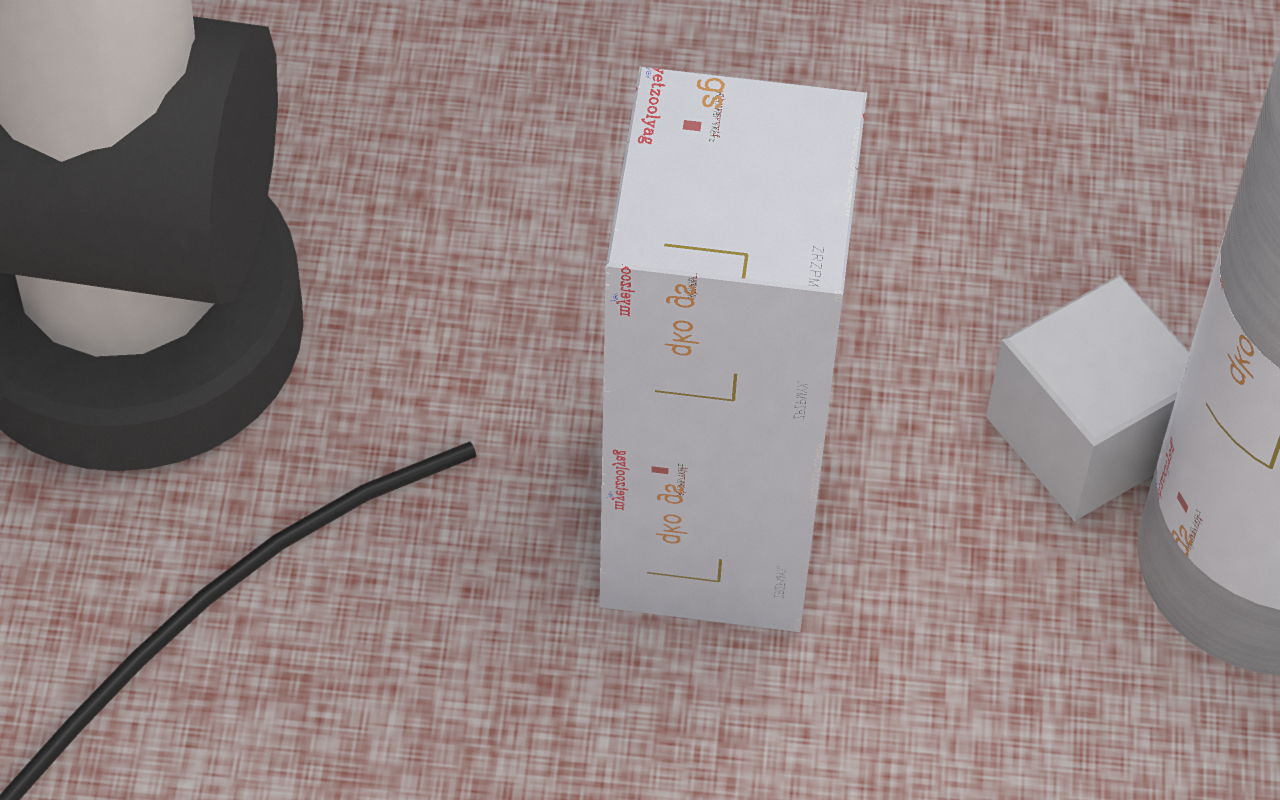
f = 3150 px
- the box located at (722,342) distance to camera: 874 millimetres
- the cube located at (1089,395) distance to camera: 998 millimetres
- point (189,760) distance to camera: 975 millimetres
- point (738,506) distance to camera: 945 millimetres
